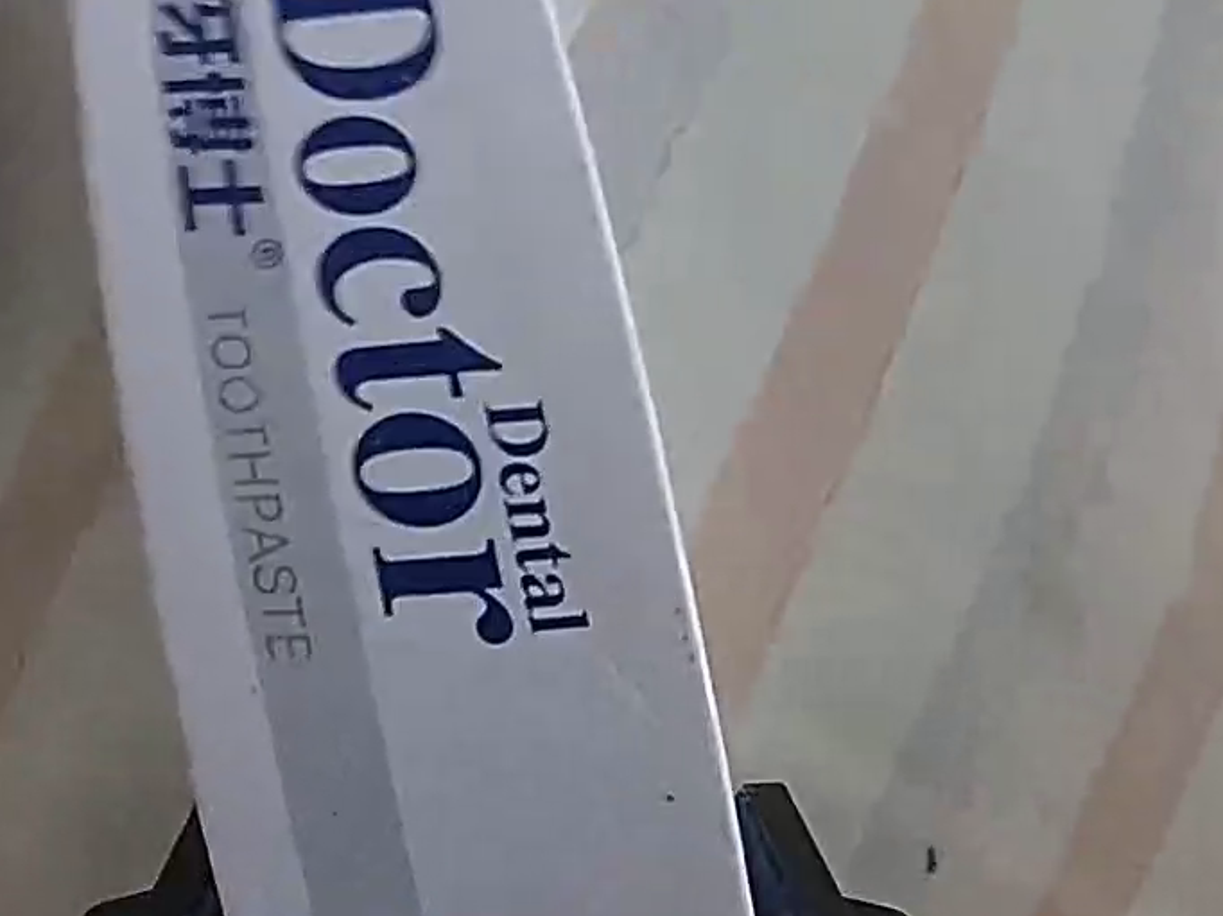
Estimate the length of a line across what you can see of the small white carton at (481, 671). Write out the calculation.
Actual size ~ 4.6 cm
Edges: (187, 733), (696, 627)
Apparent size = sqrt((696 - 187)**2 + (733 - 627)**2) = 520 px
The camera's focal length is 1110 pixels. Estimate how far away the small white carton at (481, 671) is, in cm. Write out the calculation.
Distance = focal length * actual size / apparent size = 1110 * 4.6 / 520 = 9.8 cm
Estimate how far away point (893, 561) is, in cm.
13.3
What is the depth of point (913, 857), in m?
0.131
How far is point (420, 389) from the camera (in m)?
0.094
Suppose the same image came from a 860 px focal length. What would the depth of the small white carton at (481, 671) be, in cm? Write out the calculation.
Distance = focal length * actual size / apparent size = 860 * 4.6 / 520 = 7.6 cm
